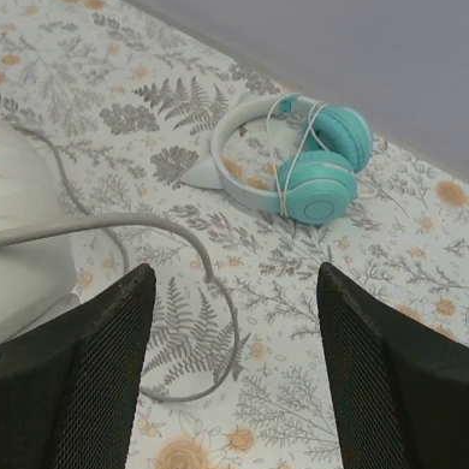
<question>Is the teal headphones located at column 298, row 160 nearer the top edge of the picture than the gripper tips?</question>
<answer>Yes</answer>
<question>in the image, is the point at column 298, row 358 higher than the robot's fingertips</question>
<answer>No</answer>
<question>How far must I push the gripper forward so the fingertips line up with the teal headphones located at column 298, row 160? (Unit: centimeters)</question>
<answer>28.4 centimeters</answer>
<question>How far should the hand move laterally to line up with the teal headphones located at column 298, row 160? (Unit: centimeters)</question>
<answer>Right 6.4 centimeters</answer>
